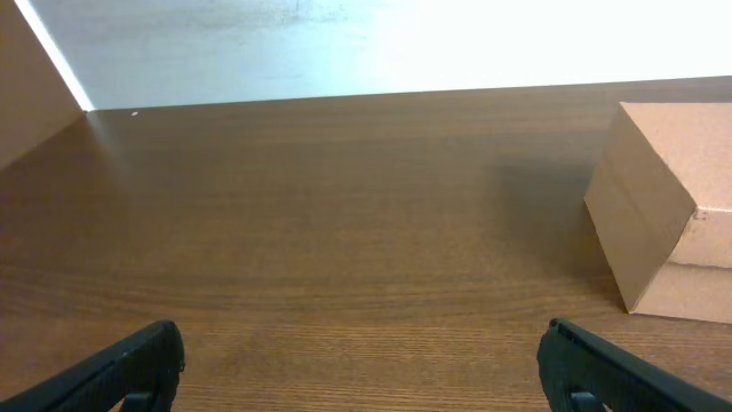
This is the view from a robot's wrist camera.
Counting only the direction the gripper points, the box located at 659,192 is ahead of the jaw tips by 144 mm.
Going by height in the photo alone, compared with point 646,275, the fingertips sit lower.
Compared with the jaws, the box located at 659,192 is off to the right.
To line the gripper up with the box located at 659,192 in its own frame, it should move 186 mm to the right and 23 mm down.
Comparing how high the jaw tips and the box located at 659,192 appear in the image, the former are lower.
